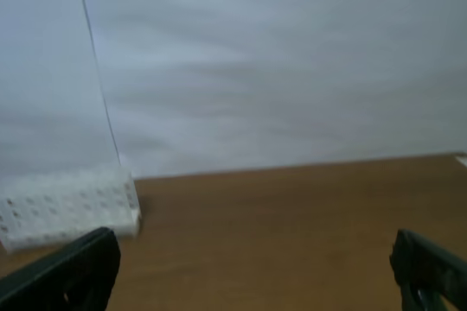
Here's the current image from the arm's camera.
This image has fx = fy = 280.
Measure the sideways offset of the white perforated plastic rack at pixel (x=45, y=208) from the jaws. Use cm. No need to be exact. Something like 30 cm left.
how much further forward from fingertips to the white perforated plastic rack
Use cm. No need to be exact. Looks like 20 cm.
